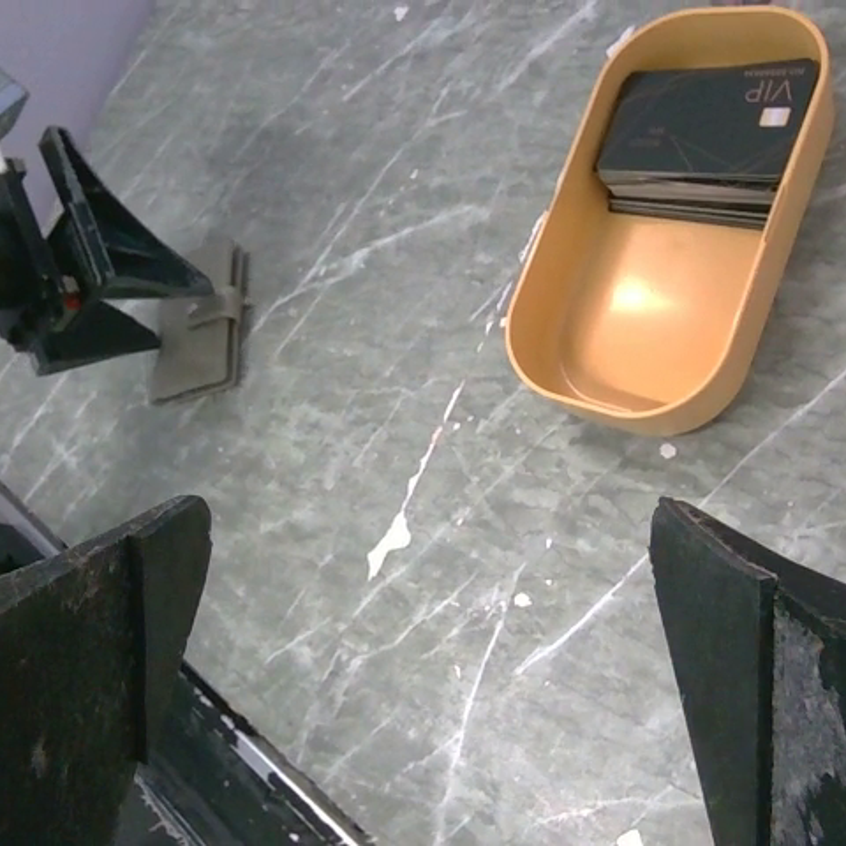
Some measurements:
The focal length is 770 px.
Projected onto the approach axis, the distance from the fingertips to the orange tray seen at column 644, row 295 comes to 20 cm.
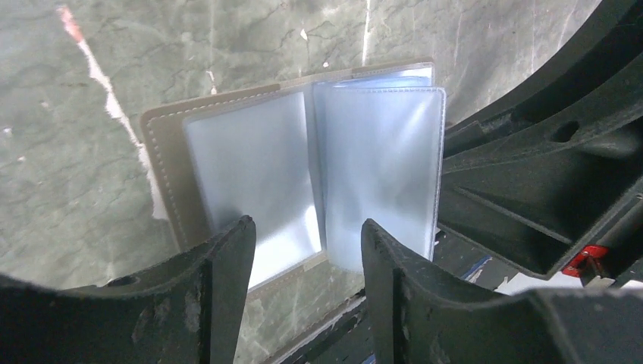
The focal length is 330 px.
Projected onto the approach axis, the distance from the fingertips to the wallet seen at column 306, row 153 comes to 4 cm.
